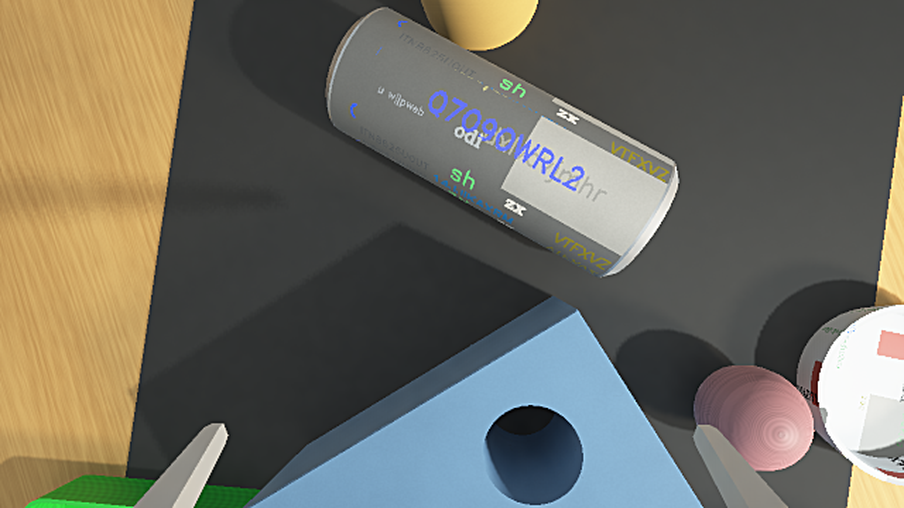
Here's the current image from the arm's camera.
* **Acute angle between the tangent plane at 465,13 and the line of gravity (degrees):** 3 degrees
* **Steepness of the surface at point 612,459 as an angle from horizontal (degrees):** 0 degrees
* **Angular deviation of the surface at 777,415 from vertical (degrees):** 70 degrees
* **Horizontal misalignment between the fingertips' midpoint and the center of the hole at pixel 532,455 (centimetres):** 3.4 cm
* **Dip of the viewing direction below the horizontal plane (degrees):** 85 degrees
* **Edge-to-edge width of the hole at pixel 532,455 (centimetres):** 3.3 cm
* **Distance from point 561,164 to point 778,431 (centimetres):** 12.3 cm
